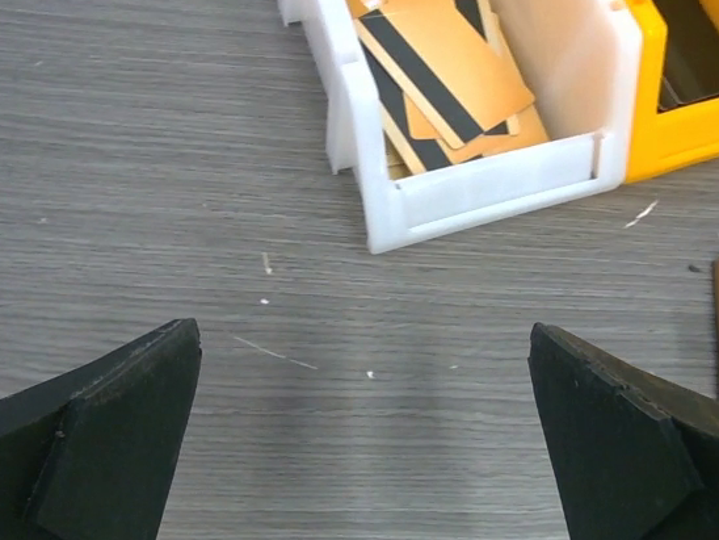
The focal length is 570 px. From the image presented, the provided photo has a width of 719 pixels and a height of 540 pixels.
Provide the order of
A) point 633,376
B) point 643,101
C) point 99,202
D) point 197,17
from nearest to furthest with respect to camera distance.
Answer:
point 633,376 → point 643,101 → point 99,202 → point 197,17

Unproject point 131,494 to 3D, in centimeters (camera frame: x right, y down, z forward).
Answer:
(-4.4, 4.3, 10.9)

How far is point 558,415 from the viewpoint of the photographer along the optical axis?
12.6cm

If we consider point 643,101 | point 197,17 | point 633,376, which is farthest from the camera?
point 197,17

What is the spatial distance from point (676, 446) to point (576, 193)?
186 mm

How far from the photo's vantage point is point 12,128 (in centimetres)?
26.8

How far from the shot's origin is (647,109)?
0.766ft

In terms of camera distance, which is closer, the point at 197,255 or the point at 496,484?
the point at 496,484

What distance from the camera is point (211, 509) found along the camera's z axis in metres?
0.221

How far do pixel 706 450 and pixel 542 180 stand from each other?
0.182 m

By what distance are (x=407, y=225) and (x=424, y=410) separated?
79 millimetres

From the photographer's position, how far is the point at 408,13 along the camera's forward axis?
0.284 metres

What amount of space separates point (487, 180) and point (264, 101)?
0.122 m

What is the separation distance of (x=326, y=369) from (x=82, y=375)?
14.2 cm

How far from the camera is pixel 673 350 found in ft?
0.845

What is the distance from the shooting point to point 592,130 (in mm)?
245

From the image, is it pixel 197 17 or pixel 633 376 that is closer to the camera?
pixel 633 376

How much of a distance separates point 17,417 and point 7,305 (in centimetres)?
18.4

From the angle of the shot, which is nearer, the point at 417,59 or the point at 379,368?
the point at 379,368

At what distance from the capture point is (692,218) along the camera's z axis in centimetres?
28.2

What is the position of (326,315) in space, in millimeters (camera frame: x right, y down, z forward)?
(-15, 20, 250)

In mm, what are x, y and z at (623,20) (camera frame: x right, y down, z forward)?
(104, -98, 217)

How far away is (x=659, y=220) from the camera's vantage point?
28.0 centimetres
